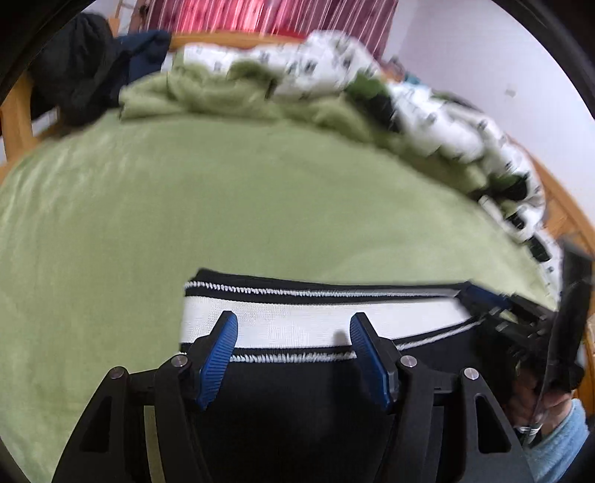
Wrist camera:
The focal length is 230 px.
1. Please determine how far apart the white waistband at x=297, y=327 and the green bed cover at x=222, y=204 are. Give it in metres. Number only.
0.176
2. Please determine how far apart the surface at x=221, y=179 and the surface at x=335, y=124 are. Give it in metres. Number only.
0.387
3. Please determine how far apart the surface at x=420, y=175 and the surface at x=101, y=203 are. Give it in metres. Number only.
0.706
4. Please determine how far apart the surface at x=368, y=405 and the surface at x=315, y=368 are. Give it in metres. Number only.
0.042
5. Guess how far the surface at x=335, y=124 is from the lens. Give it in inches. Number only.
20.1
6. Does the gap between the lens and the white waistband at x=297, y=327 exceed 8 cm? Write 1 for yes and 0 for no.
1
